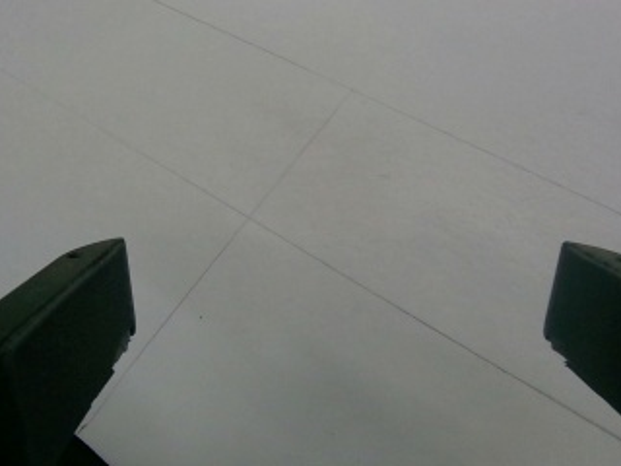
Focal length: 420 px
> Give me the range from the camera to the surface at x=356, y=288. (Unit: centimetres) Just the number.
18.0
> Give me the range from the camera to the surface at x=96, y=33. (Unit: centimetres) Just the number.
24.9
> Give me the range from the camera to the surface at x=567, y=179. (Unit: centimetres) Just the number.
20.2
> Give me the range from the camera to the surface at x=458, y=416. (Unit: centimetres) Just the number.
15.8
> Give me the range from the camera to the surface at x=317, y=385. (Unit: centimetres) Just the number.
16.3
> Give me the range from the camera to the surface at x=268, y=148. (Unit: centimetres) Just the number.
21.1
